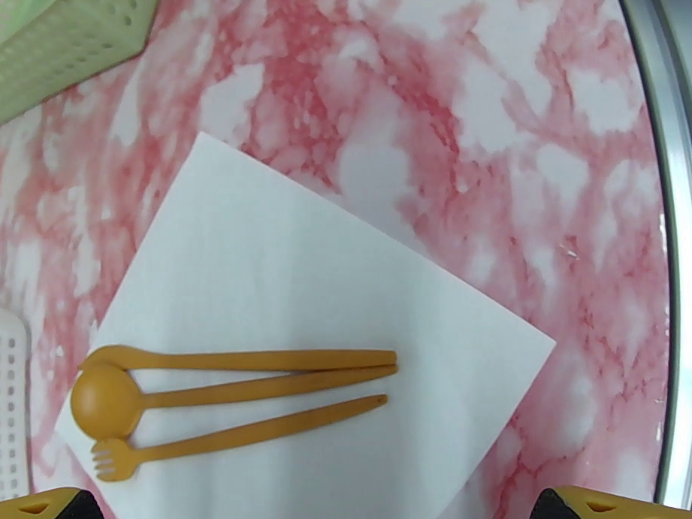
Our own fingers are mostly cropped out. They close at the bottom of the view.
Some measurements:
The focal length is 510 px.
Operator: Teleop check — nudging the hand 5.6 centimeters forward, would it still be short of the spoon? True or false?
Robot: True.
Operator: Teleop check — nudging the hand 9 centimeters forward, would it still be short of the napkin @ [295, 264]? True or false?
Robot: True.
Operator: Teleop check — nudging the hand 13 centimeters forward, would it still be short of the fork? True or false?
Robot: False.
